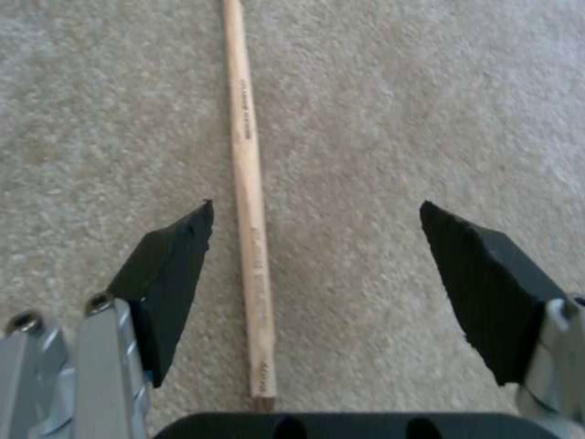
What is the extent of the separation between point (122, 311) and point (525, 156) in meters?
0.335

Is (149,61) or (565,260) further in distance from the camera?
(565,260)

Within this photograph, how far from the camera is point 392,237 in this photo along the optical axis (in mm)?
211

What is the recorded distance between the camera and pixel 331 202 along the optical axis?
20.7 cm

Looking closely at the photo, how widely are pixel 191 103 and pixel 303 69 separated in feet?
0.287

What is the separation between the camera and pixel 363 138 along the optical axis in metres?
0.230

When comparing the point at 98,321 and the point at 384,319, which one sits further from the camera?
the point at 384,319

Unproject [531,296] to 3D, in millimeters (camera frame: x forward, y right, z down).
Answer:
(76, 62, 15)

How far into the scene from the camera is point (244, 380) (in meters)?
0.161

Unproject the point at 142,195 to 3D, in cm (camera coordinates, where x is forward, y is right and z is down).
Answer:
(17.4, -8.9, -1.1)

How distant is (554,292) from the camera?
3.02 inches

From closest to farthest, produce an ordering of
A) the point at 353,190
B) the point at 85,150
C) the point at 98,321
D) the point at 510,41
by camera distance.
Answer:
the point at 98,321, the point at 85,150, the point at 353,190, the point at 510,41

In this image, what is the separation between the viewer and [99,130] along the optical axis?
0.576ft

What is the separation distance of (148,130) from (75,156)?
41 millimetres

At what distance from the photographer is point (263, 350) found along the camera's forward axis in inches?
6.03

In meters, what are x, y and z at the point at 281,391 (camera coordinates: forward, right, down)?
(0.163, -0.006, 0.072)

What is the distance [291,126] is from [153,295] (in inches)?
6.10

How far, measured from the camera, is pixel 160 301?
8.3 centimetres

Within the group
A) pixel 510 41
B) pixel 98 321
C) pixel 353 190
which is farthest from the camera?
pixel 510 41

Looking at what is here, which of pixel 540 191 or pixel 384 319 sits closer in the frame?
pixel 384 319

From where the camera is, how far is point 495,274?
87 mm

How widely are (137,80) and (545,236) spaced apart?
33.2 cm

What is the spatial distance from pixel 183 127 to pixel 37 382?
5.76 inches
